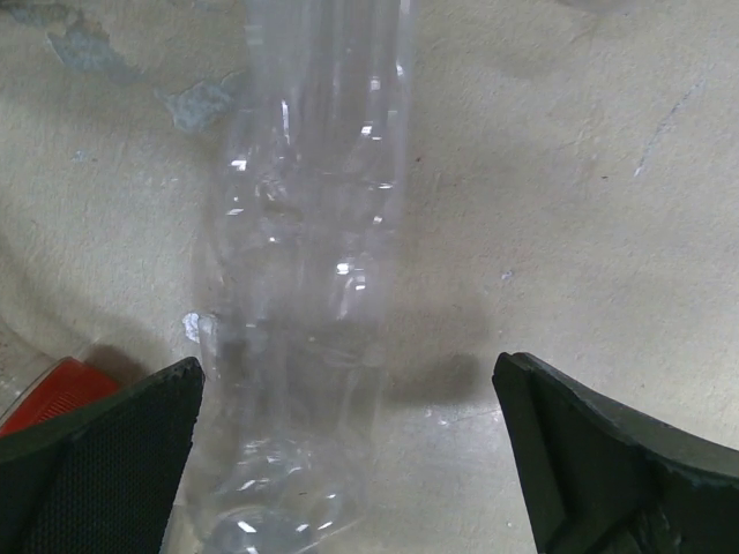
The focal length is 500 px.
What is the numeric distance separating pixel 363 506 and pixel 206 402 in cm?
6.4

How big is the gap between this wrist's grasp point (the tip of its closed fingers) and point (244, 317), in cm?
4.0

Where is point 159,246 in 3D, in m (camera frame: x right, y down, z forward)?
(-0.065, -0.009, 0.156)

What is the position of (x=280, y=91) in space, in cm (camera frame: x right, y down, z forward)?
(-2.7, -5.6, 15.0)

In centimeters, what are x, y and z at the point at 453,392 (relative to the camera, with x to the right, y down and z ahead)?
(2.8, 3.9, 16.6)

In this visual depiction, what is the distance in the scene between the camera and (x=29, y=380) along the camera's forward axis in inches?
5.37

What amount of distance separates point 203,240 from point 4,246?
61mm

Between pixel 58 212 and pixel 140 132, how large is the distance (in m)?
0.036

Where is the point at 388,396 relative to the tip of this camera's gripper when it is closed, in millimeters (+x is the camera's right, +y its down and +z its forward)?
(10, 14, 16)

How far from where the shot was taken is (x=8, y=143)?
151 mm

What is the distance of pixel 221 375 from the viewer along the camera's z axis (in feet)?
0.529

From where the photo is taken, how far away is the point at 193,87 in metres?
0.150

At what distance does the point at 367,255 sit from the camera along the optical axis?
0.155m

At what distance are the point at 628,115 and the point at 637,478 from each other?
0.123 meters

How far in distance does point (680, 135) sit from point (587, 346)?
0.245 ft

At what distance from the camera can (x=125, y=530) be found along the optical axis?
101 mm

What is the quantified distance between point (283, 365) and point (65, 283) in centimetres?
7.3

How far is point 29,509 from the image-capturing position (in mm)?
74

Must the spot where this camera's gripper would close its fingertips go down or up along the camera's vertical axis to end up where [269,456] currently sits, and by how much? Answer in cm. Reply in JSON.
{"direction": "down", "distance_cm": 3.4}

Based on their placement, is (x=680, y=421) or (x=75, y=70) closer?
(x=75, y=70)

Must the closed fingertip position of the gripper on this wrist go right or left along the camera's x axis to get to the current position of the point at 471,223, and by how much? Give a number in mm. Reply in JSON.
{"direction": "right", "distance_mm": 36}

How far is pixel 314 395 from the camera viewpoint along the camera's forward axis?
0.162 meters

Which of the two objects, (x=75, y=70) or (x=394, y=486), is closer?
(x=75, y=70)

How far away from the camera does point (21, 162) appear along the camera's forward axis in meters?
0.152
